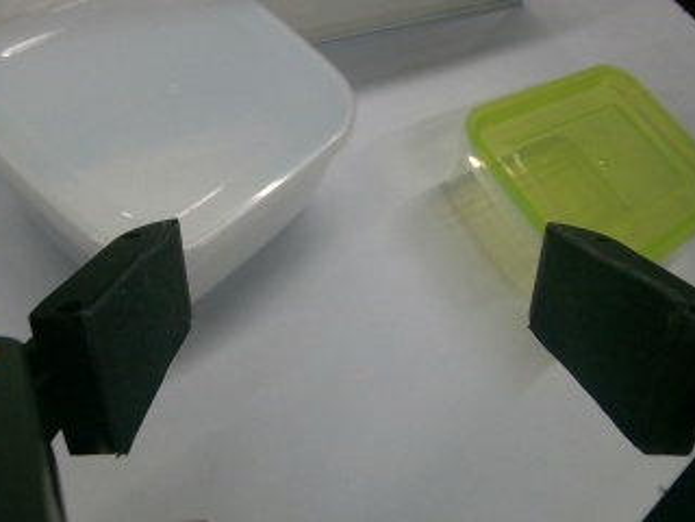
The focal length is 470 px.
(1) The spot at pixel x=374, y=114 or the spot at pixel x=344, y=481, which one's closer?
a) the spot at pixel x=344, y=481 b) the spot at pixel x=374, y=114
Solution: a) the spot at pixel x=344, y=481
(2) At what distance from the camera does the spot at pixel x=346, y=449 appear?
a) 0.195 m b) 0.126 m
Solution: a) 0.195 m
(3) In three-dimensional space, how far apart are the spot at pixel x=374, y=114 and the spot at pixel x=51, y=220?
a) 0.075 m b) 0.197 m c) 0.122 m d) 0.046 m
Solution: b) 0.197 m
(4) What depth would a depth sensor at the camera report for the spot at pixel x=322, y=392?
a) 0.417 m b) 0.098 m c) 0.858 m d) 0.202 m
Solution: d) 0.202 m
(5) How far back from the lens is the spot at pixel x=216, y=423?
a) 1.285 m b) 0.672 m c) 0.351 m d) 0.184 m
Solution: d) 0.184 m
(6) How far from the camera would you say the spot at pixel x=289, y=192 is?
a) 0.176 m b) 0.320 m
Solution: a) 0.176 m
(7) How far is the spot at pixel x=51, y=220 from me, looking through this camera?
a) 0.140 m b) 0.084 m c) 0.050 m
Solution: a) 0.140 m
